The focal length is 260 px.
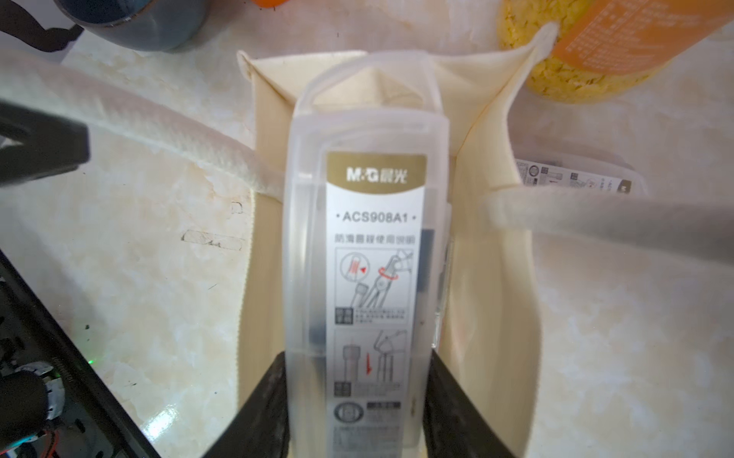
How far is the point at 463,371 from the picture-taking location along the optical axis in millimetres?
132

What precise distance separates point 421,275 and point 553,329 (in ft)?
0.737

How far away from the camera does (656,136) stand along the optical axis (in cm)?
22.2

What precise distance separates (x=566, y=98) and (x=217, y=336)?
38.2 centimetres

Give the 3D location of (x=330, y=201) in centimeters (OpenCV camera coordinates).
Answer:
(-0.7, -0.5, 6.8)

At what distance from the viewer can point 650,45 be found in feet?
0.529

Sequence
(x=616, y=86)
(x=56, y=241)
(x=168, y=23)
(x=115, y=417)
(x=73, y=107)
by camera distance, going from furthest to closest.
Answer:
(x=56, y=241), (x=115, y=417), (x=168, y=23), (x=616, y=86), (x=73, y=107)

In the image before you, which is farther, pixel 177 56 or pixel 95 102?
pixel 177 56

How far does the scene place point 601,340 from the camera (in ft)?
0.707

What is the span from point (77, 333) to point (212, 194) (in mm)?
212

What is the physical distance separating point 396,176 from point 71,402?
0.406 metres

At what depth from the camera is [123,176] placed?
29.0 centimetres

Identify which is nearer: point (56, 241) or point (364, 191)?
point (364, 191)

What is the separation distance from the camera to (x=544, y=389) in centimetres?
21.9

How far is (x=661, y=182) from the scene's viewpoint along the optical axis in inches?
8.61

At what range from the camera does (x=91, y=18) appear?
9.86 inches

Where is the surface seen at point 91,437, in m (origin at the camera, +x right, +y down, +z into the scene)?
(-0.278, 0.210, 0.267)

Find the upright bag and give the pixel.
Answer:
(496, 300)
